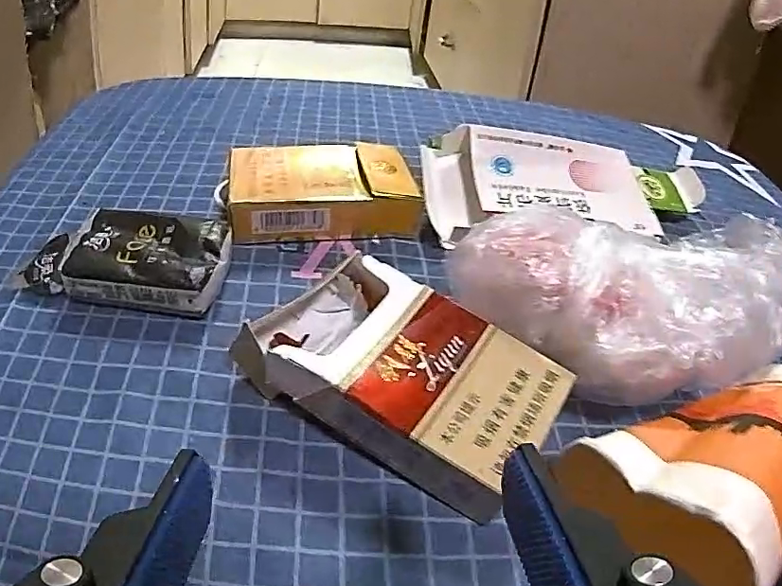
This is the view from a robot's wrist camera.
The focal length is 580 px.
<question>Could you tell me how long the yellow box at (285, 188) is in the real world? Tell me briefly.</question>
<answer>Around 0.089 meters, longest side.</answer>
<question>So how far away from us is the yellow box at (285, 188) in this picture? Answer in a sentence.</question>
<answer>The depth is 0.264 meters.</answer>
